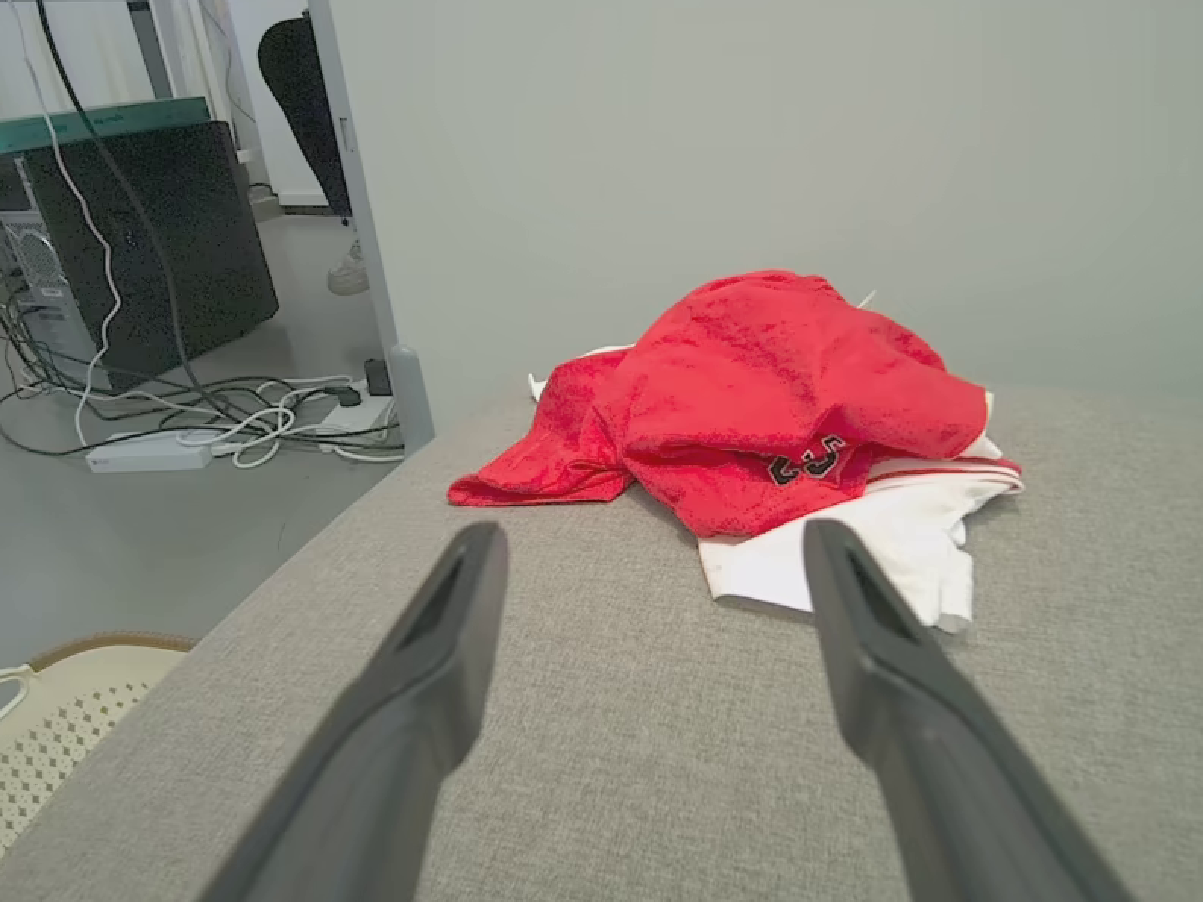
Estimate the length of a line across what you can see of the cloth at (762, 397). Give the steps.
True size ≈ 25.1 cm
Edge pixels: (477, 506), (919, 338)
Size in pixels = √((919 − 477)² + (506 − 338)²) = 473 px
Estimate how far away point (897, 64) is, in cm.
64.8
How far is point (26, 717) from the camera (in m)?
0.594
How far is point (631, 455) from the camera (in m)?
0.352
